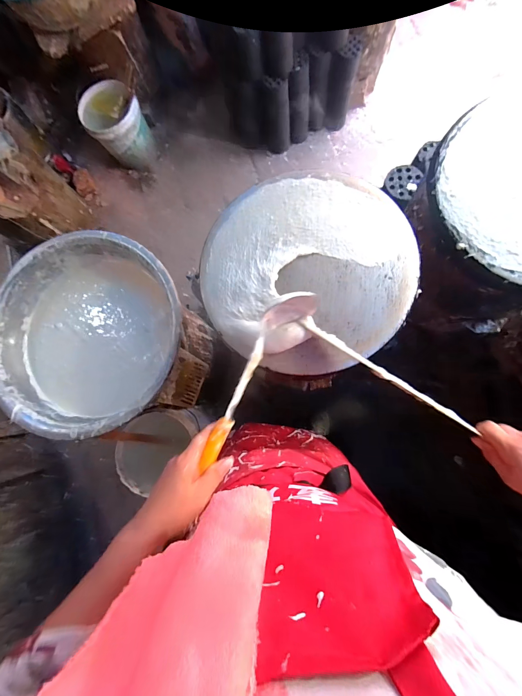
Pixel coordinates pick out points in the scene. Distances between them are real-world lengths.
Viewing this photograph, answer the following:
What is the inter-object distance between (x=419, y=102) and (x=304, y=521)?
181.5 cm

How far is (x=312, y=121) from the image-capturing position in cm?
138.2

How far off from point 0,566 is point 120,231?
148.0cm

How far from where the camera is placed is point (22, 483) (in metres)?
1.270

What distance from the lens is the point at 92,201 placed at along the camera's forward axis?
1.610 meters

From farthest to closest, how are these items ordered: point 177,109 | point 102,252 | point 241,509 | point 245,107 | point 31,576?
point 177,109
point 245,107
point 31,576
point 102,252
point 241,509

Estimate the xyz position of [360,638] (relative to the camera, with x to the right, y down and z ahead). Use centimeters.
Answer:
(5.7, 16.7, 17.4)

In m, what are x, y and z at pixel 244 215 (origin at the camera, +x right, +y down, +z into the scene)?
(-0.031, -0.246, 0.563)

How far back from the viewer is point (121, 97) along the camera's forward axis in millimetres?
1394

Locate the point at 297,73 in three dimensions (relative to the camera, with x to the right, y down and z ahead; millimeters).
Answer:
(140, -1059, 1168)

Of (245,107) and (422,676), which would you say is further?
(245,107)

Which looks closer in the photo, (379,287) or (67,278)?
(379,287)

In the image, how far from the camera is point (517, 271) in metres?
0.480

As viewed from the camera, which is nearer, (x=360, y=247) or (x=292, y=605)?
(x=292, y=605)

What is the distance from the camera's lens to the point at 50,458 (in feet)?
4.552

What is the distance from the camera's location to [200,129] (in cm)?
167.9

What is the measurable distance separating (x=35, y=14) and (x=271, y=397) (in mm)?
1672

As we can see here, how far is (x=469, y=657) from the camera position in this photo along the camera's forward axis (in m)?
0.176

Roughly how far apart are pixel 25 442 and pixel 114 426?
95.5cm

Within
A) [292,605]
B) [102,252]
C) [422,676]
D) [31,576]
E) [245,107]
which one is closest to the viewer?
[422,676]

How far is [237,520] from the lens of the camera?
22.6 cm

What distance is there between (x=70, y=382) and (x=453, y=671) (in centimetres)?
91.1

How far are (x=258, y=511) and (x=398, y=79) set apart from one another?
1975mm
